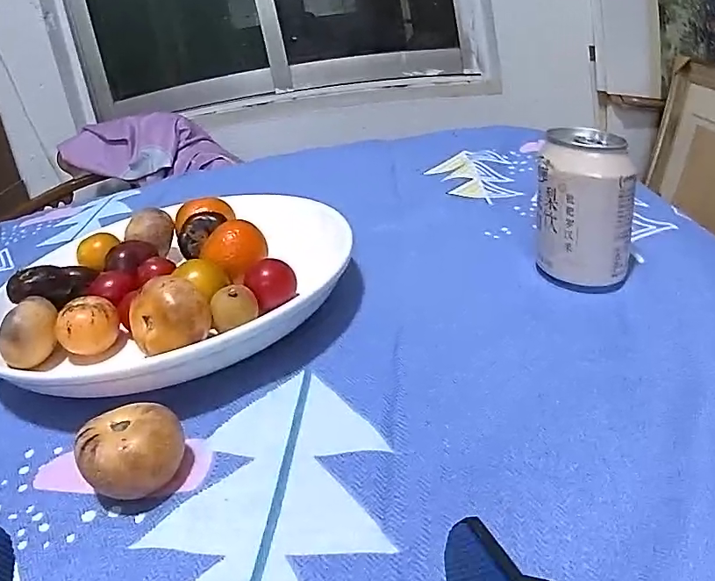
### How far off is the spot at (548, 570) from whoever took this picture (cm)? Tell me briefly.
Around 16.0 centimetres.

### how far apart the spot at (262, 468) and the spot at (165, 3)
Use cm. Tell me briefly.
Best guess: 154.5 centimetres.

### depth from camera for the spot at (408, 287)
Use cm. Tell me briefly.
Approximately 34.5 centimetres.

### depth from camera for the spot at (262, 468)
Use cm. Tell me briefly.
The depth is 21.5 centimetres.

### Report the depth value at the spot at (165, 3). Use cm. Tell me briefly.
135.5 centimetres.

### Compared with the spot at (211, 67), is the spot at (261, 453) closer to the camera?
yes

### How far do you reckon the spot at (548, 570) is from the spot at (408, 287) (cm)? Tell me briefly.
Just about 21.0 centimetres.

